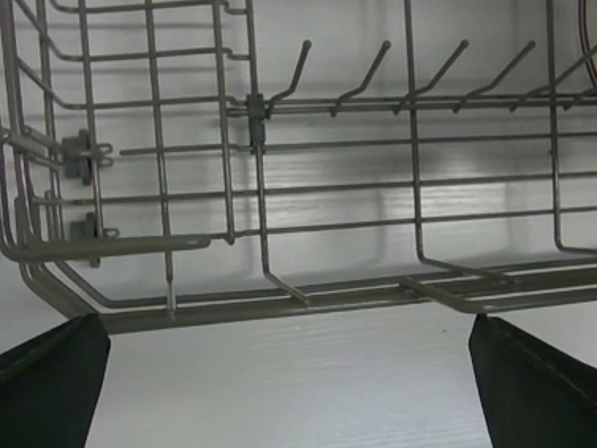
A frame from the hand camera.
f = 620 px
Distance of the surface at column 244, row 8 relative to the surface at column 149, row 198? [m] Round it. 0.14 metres
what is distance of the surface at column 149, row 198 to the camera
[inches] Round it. 16 inches
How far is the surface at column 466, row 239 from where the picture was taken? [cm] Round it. 46 centimetres
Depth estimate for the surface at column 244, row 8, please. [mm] 419 millimetres
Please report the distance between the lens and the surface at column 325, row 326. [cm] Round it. 45 centimetres
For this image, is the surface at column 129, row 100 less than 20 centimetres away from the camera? No
